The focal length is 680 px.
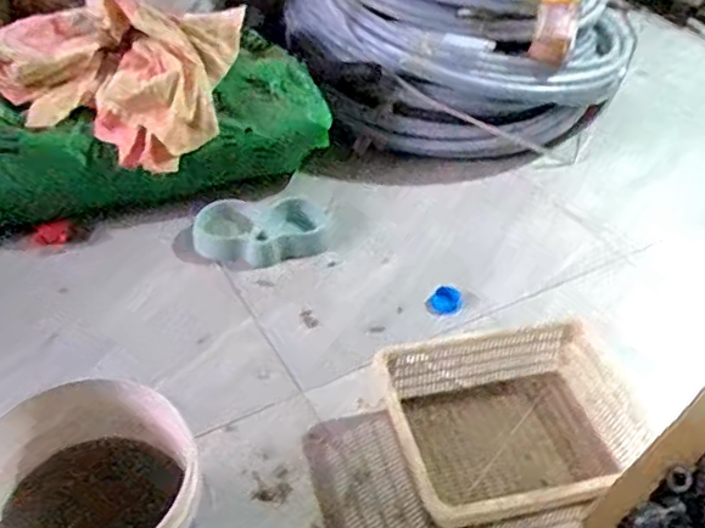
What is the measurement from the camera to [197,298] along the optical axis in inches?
51.18

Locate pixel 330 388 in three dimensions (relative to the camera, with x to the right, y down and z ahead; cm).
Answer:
(-3.9, 22.0, 119.3)

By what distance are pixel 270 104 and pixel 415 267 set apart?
512 millimetres

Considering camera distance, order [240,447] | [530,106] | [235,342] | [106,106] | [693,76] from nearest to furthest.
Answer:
[240,447] < [235,342] < [106,106] < [530,106] < [693,76]

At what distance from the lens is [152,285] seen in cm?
130.3

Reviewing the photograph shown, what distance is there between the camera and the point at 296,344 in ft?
4.142

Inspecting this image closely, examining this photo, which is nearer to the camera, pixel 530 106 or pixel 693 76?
pixel 530 106

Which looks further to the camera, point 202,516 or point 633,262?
point 633,262

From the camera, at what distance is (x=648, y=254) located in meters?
1.557

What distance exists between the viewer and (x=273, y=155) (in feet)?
5.129

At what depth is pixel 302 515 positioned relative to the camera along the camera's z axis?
3.296 ft

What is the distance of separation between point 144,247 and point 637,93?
1709 millimetres

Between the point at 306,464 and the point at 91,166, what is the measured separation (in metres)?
0.763

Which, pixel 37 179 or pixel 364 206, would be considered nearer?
pixel 37 179

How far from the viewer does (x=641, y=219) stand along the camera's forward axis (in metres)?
1.656

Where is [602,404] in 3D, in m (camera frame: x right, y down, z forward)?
(0.413, 0.233, 1.133)

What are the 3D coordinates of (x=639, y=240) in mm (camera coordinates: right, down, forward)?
(668, -55, 1596)

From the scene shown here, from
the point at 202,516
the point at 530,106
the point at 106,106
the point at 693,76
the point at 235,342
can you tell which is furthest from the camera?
the point at 693,76

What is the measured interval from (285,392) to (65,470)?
40.9 cm

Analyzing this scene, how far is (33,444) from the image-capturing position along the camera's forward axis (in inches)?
32.70

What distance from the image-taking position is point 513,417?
115.9 centimetres

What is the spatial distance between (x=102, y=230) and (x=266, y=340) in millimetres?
439

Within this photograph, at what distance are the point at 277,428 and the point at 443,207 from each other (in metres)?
0.764
